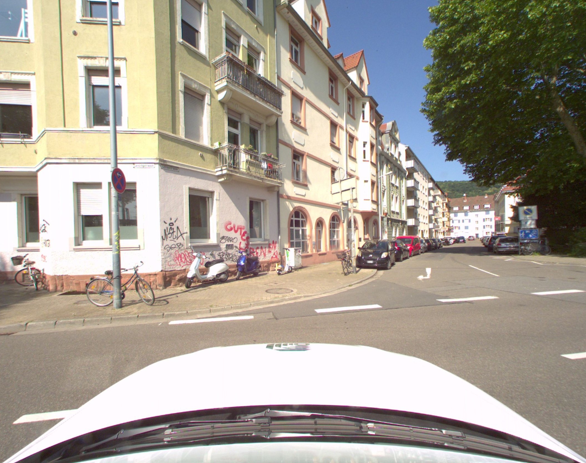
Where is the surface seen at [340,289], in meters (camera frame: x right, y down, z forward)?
(1.55, 1.89, 8.88)

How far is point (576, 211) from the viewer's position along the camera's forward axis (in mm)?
22176

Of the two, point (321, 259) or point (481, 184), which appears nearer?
point (321, 259)

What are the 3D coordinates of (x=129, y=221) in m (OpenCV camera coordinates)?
(-8.35, -0.48, 13.37)

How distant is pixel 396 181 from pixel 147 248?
31.7 m

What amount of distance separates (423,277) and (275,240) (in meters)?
6.82

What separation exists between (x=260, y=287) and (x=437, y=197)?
71012mm

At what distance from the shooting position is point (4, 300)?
280 inches

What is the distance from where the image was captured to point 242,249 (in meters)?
11.6

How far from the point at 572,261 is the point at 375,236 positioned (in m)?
14.4

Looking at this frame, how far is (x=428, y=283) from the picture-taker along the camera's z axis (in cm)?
943

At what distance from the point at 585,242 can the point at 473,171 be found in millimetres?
12425

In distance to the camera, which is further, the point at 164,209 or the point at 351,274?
the point at 351,274

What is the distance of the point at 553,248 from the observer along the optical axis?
63.6ft

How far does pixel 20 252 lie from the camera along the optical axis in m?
9.75

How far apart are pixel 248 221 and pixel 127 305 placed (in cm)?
636

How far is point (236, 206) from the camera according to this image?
11.4 metres

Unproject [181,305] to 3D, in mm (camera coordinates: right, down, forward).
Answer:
(-2813, 1822, 6556)

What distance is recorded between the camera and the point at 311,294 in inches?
309

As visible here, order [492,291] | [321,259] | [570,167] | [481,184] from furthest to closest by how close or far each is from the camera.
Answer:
[481,184], [570,167], [321,259], [492,291]

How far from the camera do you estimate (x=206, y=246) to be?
33.0ft

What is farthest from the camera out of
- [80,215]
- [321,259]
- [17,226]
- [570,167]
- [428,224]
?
[428,224]

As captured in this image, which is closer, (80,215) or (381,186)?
(80,215)
